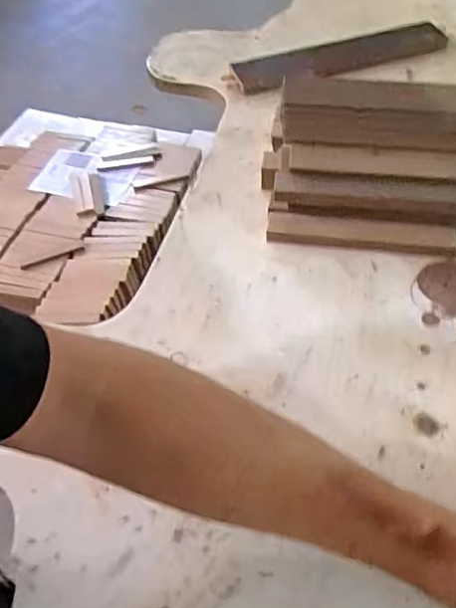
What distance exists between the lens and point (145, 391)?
0.34 m

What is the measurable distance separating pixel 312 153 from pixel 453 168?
0.426 ft

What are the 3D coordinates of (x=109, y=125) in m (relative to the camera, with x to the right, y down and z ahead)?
(-0.430, -0.647, 2.139)

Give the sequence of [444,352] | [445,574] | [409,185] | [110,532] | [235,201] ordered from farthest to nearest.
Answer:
[235,201] → [409,185] → [444,352] → [110,532] → [445,574]

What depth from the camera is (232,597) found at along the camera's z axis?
379 mm

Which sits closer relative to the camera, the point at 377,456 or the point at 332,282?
the point at 377,456

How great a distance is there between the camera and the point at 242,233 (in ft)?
1.90

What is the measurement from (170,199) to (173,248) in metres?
1.25

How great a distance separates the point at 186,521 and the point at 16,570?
0.12 m

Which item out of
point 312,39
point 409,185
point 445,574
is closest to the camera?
point 445,574

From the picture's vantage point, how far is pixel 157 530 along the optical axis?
16.14 inches

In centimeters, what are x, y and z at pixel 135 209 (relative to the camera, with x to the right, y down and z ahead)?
(-27.2, -28.0, 175.0)

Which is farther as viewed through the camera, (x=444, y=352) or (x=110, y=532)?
(x=444, y=352)

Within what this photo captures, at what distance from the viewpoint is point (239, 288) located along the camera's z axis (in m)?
0.54

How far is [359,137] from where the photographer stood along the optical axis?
1.765 feet

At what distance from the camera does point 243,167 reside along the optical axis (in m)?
0.63

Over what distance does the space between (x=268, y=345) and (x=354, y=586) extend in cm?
19.7

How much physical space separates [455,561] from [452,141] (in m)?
0.36

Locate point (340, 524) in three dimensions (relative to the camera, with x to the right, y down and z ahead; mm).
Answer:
(65, 127, 343)

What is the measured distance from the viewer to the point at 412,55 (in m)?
0.76

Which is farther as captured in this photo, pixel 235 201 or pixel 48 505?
pixel 235 201

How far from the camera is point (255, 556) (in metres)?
0.39

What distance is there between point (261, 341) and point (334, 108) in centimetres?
22.4
